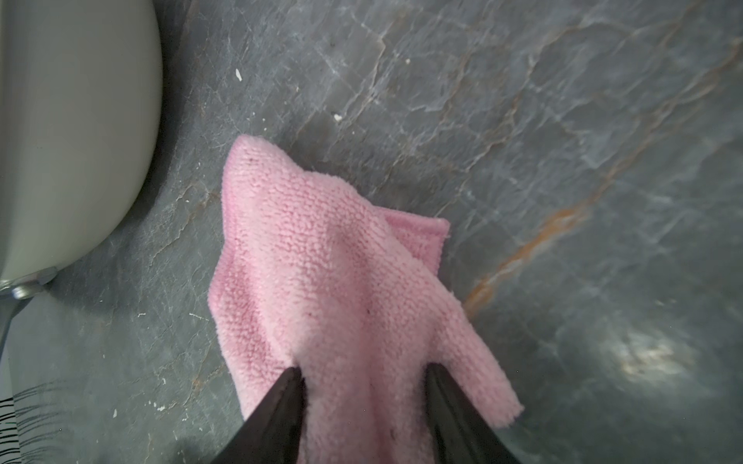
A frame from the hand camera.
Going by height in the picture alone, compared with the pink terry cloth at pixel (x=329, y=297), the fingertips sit lower.
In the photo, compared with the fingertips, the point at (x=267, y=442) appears lower.
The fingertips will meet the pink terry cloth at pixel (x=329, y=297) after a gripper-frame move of 1 centimeter to the left, 3 centimeters up and 1 centimeter forward.
